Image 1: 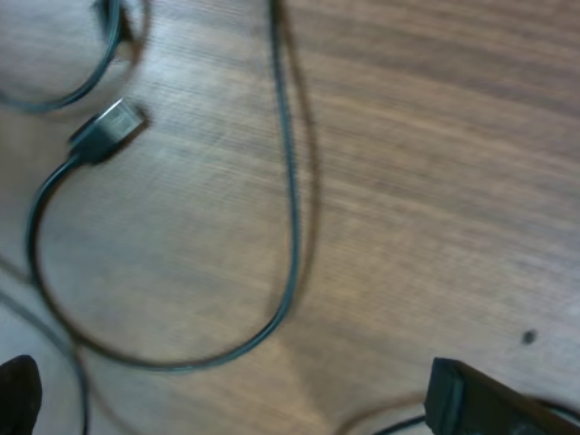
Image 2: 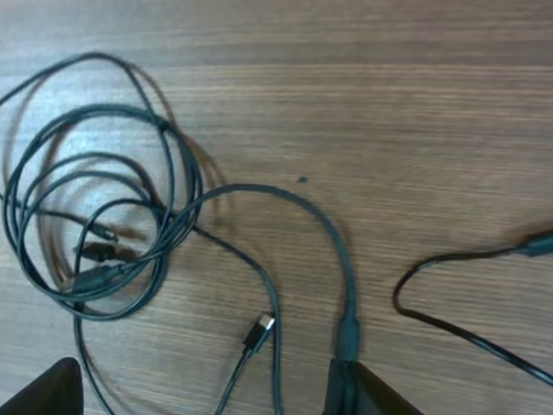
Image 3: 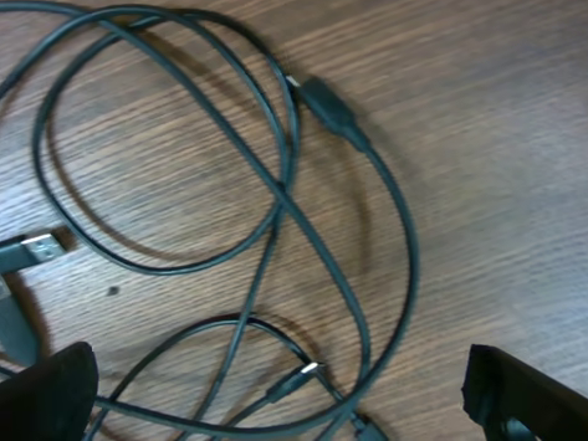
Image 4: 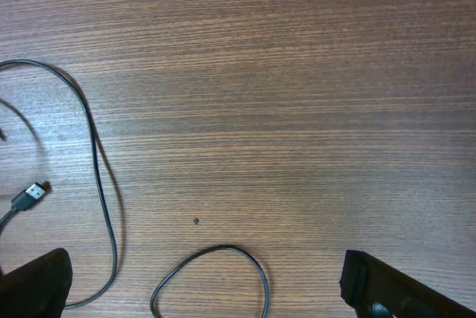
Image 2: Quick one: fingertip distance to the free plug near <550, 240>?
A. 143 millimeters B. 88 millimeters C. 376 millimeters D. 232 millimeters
D.
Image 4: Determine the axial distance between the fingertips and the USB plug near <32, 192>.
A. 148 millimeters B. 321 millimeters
A.
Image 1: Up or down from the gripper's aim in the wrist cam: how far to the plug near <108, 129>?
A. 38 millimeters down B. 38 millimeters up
B.
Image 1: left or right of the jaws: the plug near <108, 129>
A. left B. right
A.
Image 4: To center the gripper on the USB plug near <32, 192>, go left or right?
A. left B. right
A.
